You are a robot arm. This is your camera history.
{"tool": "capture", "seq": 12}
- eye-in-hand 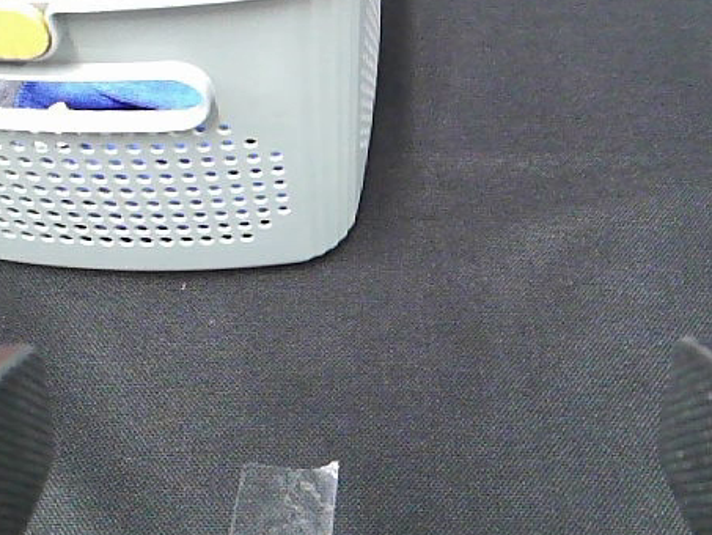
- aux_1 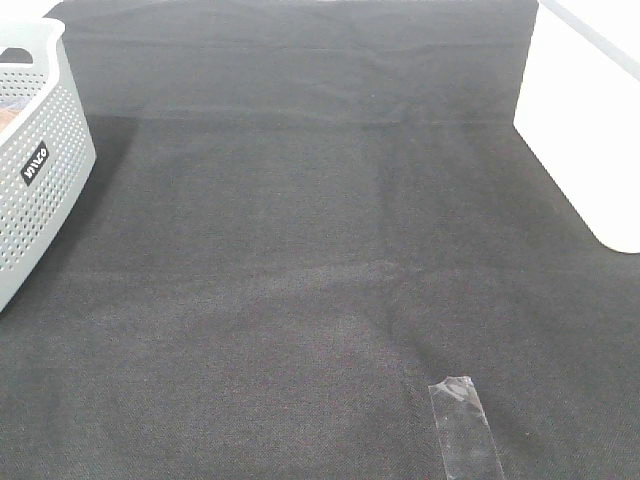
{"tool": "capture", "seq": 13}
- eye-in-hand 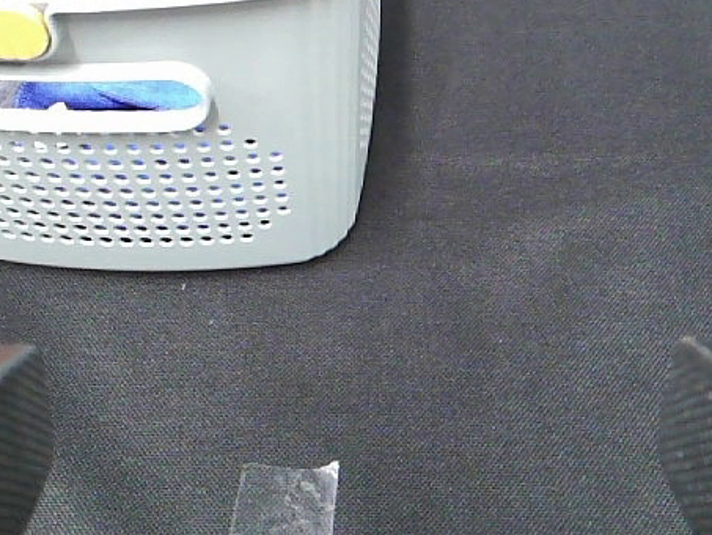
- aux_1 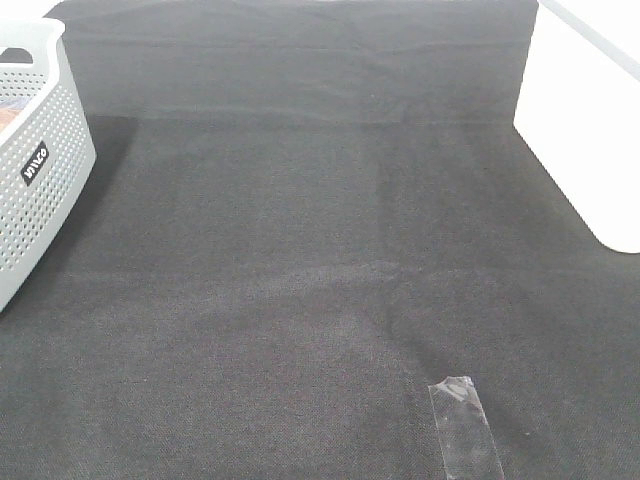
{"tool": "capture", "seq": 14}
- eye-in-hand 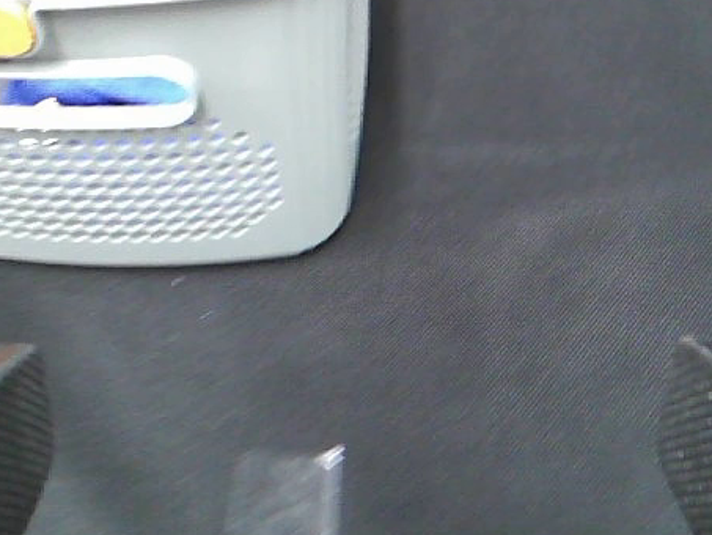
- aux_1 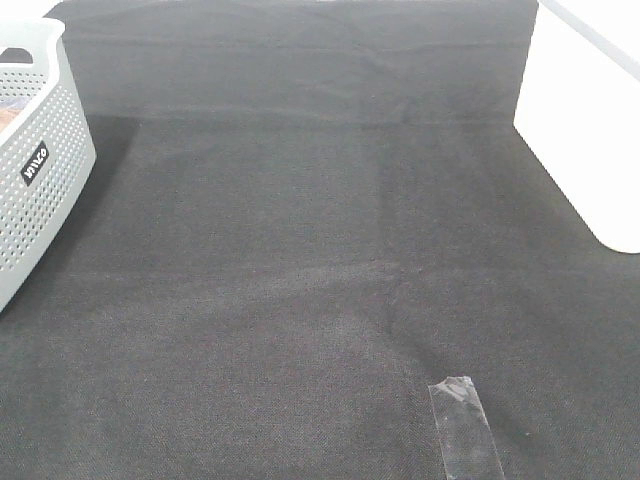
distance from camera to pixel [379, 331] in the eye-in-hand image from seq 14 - 40 cm.
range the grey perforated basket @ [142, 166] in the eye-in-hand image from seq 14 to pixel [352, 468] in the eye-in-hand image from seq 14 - 16 cm.
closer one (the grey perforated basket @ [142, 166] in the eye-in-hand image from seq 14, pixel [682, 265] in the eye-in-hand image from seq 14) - The grey perforated basket @ [142, 166] in the eye-in-hand image from seq 14.
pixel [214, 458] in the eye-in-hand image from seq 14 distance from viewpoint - 37 cm.
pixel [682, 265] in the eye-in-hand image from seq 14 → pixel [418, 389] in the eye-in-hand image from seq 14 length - 16 cm.
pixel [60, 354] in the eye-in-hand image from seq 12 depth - 40 cm.
